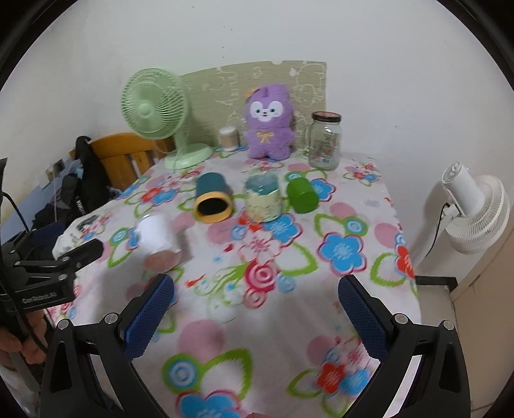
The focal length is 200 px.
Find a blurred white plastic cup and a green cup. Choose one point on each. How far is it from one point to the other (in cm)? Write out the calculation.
Blurred white plastic cup: pixel (155, 240), depth ≈ 24.8 cm
Green cup: pixel (302, 196), depth ≈ 33.2 cm
Gap across the image ≈ 22.8 cm
Depth gap = 33.2 - 24.8 = 8.4 cm
Total distance = sqrt(gap across the image^2 + depth gap^2) = sqrt(22.8^2 + 8.4^2) = 24.3 cm
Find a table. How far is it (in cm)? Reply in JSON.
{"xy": [276, 321], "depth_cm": 21.4}
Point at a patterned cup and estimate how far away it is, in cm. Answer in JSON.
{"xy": [263, 199], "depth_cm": 31.0}
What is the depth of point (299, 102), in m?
0.503
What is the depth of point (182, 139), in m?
0.571
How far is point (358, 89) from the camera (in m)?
0.420
